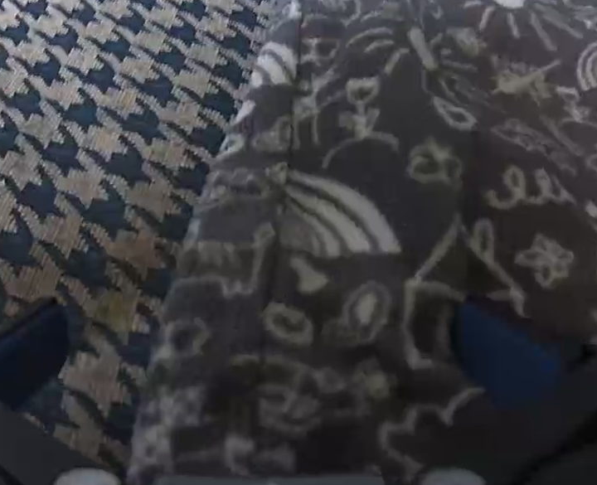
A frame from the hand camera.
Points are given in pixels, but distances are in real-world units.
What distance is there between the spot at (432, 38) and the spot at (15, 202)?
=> It comes to 162 millimeters.
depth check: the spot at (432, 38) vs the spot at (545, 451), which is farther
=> Probably the spot at (432, 38).
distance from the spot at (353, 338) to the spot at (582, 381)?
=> It comes to 72 millimeters.
